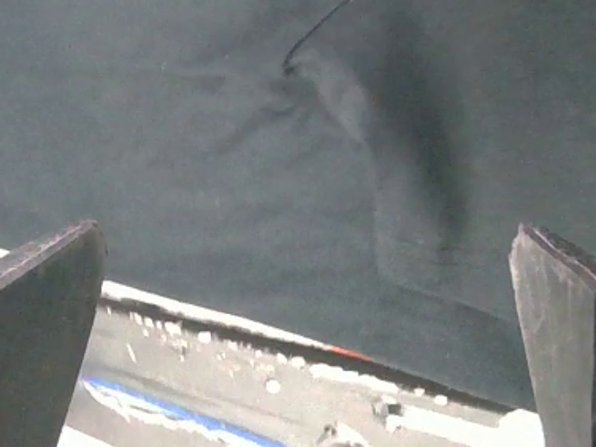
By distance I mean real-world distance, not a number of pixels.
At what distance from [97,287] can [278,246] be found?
0.448ft

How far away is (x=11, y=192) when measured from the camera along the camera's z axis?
15.53 inches

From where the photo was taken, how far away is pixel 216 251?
0.311m

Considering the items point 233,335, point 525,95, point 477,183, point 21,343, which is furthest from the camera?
point 233,335

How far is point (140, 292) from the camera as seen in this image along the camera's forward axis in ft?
1.206

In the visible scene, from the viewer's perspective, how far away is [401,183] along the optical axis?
0.768 feet

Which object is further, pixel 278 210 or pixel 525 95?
pixel 278 210

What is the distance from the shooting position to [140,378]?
1.340 feet

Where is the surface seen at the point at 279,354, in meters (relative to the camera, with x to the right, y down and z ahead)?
(-0.008, 0.060, 0.324)

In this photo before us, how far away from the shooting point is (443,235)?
0.235 m

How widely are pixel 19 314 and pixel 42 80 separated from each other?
0.239 meters

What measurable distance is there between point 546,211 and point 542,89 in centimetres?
4.0

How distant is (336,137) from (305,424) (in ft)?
0.523

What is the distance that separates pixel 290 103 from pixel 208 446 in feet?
0.753

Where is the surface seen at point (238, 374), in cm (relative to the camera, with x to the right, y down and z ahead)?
(-2.9, 7.5, 35.0)

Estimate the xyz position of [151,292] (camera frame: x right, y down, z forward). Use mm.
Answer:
(-75, 35, 360)

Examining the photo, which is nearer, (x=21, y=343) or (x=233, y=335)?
(x=21, y=343)

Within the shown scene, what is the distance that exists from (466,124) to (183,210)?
14.8 cm

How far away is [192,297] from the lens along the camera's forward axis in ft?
1.115

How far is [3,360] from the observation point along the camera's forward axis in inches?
4.36

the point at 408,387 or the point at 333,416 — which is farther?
the point at 333,416

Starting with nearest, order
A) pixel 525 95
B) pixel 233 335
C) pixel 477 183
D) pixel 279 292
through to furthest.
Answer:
pixel 525 95
pixel 477 183
pixel 279 292
pixel 233 335

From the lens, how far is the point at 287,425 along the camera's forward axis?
345mm
